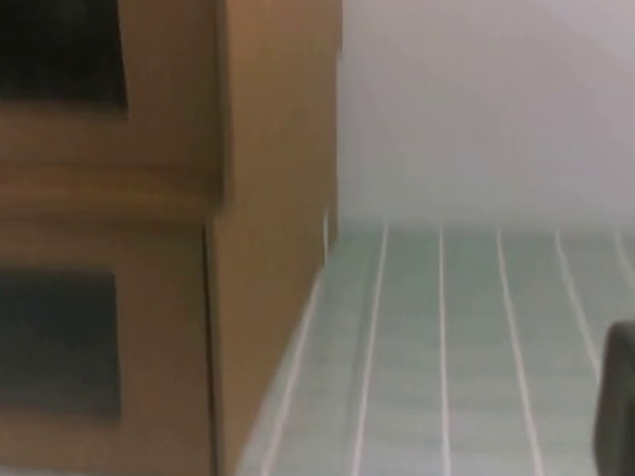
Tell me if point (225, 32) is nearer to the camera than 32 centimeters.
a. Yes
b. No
b. No
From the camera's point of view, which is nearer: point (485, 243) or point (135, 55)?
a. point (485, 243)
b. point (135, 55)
b. point (135, 55)
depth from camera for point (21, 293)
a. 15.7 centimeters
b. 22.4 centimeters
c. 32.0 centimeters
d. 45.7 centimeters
d. 45.7 centimeters
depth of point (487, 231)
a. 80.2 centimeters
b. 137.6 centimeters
a. 80.2 centimeters
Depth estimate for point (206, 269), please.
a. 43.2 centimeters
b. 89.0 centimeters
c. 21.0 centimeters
a. 43.2 centimeters
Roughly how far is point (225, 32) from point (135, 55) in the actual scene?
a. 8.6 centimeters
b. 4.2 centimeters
b. 4.2 centimeters
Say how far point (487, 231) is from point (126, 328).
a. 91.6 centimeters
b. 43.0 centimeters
b. 43.0 centimeters
